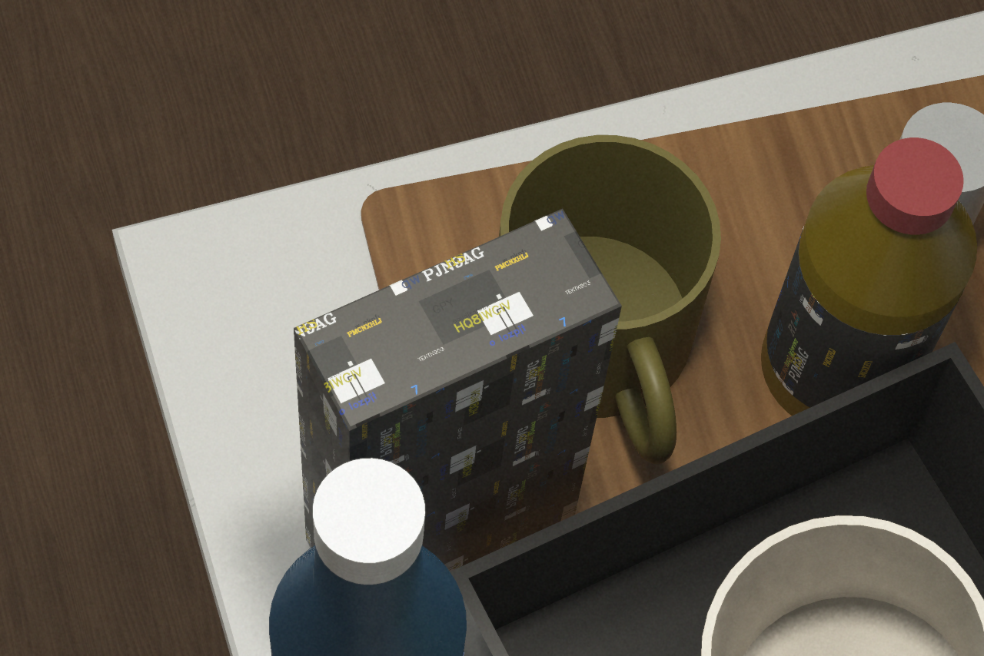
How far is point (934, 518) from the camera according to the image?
87.4 centimetres

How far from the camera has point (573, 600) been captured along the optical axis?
85.2 centimetres

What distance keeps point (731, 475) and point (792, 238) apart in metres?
0.14

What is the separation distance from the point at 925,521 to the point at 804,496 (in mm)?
46

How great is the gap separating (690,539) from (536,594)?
0.224ft

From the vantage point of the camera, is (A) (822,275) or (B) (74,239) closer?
(A) (822,275)

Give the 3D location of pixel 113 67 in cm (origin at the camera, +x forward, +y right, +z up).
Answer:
(190.5, -31.0, 21.3)

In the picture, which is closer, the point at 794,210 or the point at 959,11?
the point at 794,210

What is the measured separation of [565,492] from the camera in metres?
0.84

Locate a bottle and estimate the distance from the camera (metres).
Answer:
(871, 275), 0.793 metres

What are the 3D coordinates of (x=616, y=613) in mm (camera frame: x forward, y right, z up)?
(851, 46, -104)

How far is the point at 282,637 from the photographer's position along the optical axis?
69.3 cm

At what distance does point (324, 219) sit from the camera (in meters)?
0.92

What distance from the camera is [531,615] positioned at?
0.85 m

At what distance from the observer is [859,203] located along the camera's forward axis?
2.594ft

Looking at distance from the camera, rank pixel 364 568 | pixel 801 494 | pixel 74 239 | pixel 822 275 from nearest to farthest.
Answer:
pixel 364 568 → pixel 822 275 → pixel 801 494 → pixel 74 239

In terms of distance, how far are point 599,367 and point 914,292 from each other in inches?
4.85

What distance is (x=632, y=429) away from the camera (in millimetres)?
862
